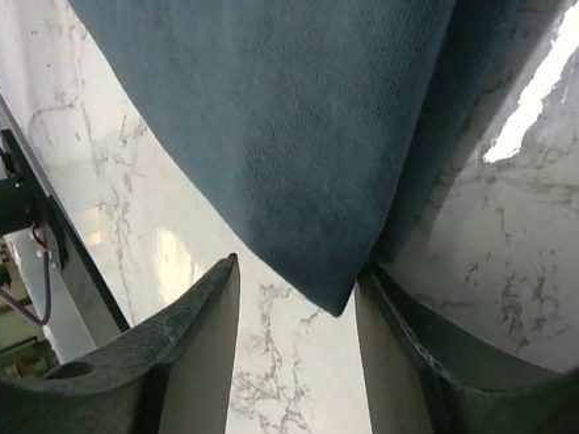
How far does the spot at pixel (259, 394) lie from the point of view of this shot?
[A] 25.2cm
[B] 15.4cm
A
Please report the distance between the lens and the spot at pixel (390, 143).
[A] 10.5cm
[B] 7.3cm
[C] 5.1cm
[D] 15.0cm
A
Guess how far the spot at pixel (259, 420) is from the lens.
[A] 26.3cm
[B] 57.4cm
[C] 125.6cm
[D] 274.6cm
A
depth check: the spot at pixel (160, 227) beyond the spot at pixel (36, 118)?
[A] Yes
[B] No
B
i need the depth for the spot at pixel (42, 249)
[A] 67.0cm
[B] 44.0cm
A
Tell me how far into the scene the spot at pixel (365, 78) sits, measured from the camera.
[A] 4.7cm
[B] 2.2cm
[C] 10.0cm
C
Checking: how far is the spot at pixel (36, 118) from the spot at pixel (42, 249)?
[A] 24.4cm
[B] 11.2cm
A
